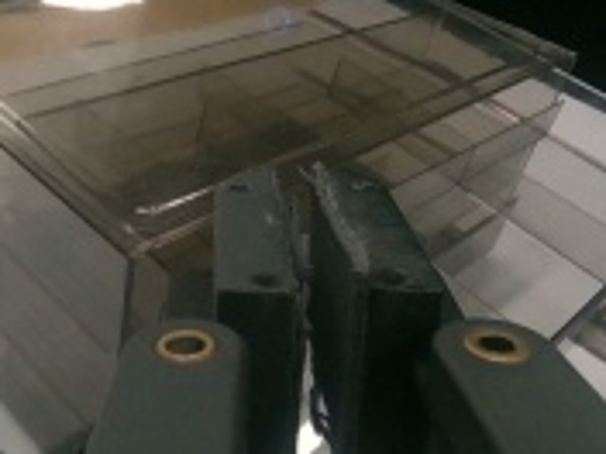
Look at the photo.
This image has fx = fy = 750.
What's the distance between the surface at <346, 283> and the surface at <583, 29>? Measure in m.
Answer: Somewhere around 1.157 m.
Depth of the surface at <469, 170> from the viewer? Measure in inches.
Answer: It's 11.2 in away.
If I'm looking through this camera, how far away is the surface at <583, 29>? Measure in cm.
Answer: I'd estimate 113.2 cm.
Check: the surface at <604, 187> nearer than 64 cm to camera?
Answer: Yes
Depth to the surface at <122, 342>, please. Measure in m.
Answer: I'd estimate 0.174 m.
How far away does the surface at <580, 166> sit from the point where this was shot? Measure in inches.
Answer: Looks like 12.7 in.
